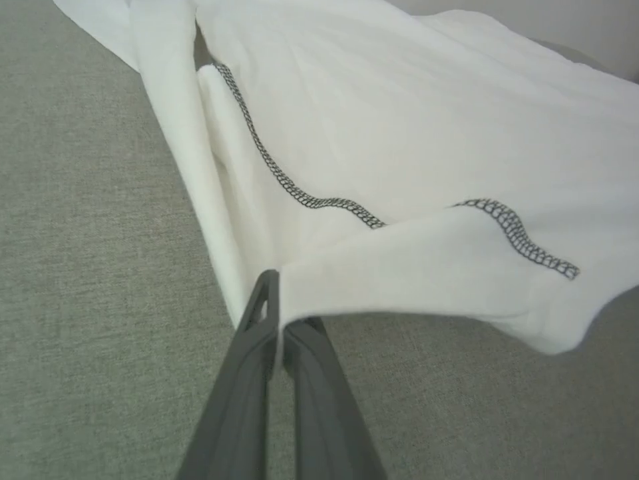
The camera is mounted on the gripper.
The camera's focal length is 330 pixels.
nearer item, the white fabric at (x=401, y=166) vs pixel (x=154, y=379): Pixel (x=154, y=379)
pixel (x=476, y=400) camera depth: 16 centimetres
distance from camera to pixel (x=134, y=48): 19 centimetres
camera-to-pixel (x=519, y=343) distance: 17 centimetres
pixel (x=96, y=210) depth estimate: 14 centimetres
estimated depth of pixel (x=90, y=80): 19 centimetres
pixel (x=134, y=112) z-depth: 18 centimetres
